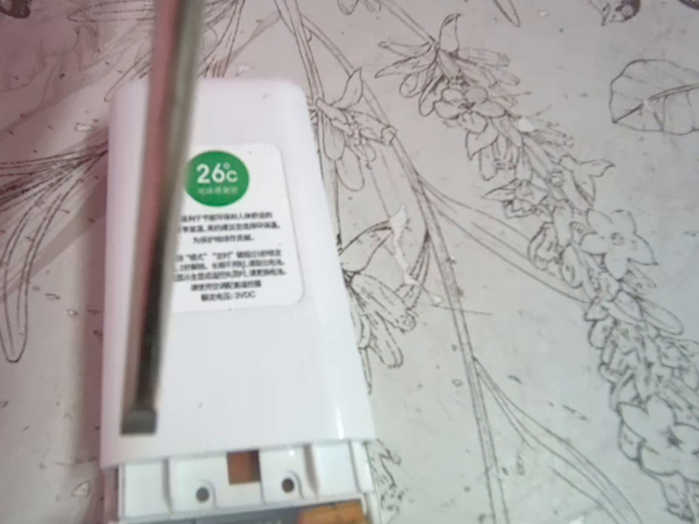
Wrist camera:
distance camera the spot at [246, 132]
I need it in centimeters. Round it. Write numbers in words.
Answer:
thirteen centimetres
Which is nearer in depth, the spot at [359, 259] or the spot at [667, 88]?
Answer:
the spot at [359, 259]
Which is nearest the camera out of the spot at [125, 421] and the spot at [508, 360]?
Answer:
the spot at [125, 421]
